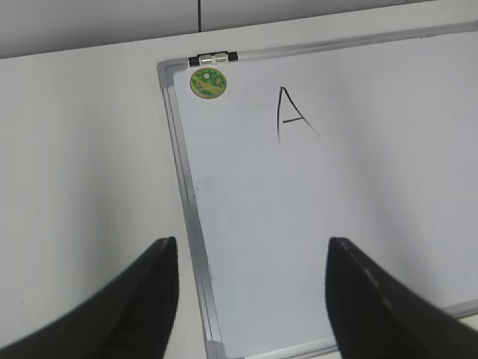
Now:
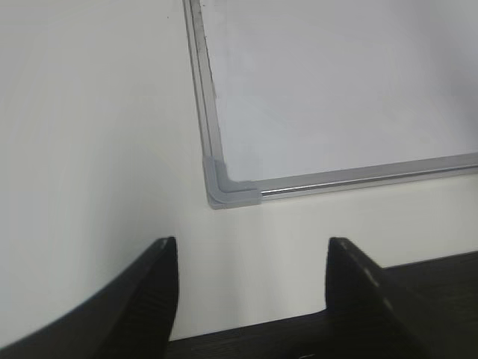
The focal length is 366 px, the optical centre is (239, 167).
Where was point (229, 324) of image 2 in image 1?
out of view
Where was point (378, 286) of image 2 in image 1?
on the gripper
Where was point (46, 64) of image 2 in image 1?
[64, 257]
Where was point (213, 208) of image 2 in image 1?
out of view
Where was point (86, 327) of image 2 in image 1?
on the gripper
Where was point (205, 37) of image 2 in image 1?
[199, 220]
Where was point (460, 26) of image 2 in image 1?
[403, 195]
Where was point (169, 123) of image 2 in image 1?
hidden
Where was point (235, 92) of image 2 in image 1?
[227, 274]
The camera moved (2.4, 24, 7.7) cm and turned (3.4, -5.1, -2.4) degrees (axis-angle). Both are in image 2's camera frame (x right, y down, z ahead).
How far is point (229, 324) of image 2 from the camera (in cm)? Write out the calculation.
Match in image 1: out of view, so can't triangulate
Depth by eye ≈ 29.4 cm
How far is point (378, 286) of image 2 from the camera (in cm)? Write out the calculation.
Match in image 1: it moves with the camera, so can't triangulate
Depth by eye ≈ 8.8 cm
